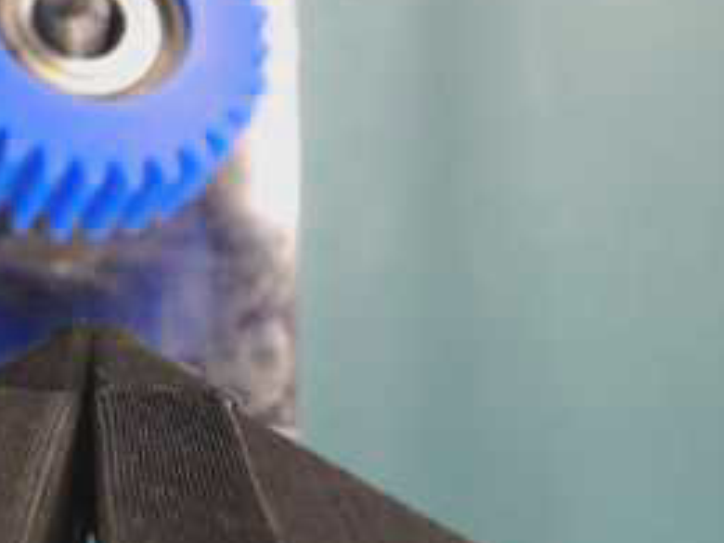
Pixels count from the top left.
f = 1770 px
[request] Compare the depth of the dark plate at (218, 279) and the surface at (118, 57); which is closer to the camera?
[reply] surface at (118, 57)
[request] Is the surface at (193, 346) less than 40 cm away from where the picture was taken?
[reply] yes
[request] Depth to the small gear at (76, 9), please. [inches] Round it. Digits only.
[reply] 9
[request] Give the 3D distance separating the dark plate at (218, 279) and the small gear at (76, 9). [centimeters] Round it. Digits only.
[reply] 6
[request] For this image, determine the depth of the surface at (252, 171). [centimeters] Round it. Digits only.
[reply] 29
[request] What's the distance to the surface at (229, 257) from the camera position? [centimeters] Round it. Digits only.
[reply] 29
